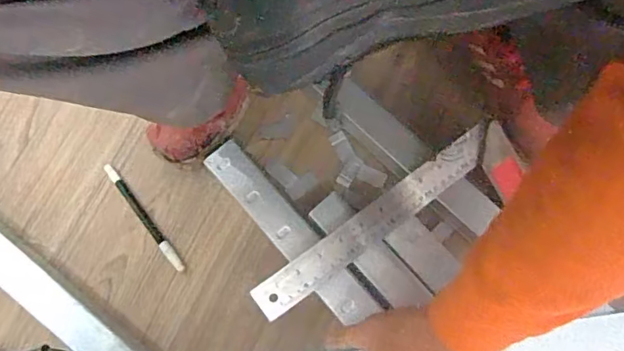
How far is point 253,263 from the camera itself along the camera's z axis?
1.759 feet

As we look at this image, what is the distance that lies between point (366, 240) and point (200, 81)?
0.22m

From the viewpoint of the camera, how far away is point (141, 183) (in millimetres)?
555

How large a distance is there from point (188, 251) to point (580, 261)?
38.4 centimetres

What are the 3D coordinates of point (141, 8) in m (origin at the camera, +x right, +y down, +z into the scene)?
(-0.086, -0.084, 0.252)

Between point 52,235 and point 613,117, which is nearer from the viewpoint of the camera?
point 613,117

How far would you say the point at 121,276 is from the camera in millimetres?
532

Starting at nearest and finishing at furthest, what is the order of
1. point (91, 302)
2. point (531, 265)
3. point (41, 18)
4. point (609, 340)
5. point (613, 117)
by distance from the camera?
point (41, 18) < point (613, 117) < point (531, 265) < point (609, 340) < point (91, 302)

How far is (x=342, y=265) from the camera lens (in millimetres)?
488

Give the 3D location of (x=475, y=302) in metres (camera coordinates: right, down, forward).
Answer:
(0.112, 0.087, 0.344)

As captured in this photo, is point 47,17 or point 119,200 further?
point 119,200

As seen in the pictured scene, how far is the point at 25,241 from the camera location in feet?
1.76

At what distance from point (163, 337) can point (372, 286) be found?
220mm

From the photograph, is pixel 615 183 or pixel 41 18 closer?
pixel 41 18

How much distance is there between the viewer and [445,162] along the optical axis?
1.673 feet

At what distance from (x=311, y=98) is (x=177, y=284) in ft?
0.83

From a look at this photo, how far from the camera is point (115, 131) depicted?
1.878 feet

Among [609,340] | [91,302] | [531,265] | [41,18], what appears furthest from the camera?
[91,302]

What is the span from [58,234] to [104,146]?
0.11 meters

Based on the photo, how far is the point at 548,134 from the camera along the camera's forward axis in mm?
496

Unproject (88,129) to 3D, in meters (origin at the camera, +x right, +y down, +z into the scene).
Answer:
(-0.257, -0.053, 0.574)

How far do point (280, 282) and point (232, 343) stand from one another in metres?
0.10

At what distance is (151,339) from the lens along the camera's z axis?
514 mm
